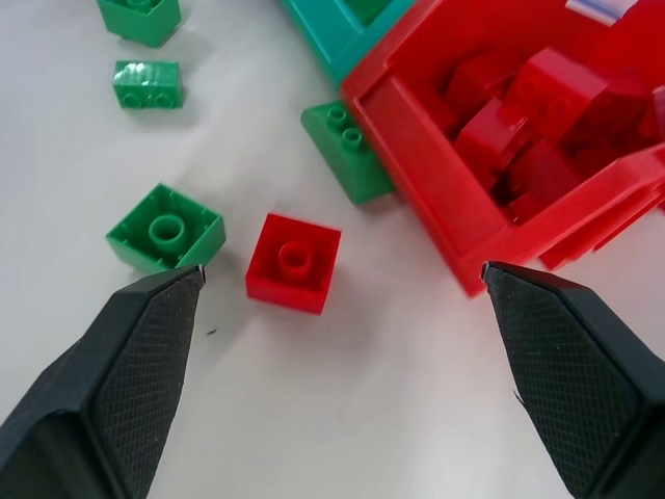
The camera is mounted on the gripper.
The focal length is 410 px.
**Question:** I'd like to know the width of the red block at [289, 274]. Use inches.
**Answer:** 1.2 in

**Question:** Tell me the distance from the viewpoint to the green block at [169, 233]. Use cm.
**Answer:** 16.3 cm

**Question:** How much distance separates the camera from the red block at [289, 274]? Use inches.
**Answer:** 6.2 in

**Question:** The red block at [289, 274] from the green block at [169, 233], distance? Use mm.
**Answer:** 51 mm

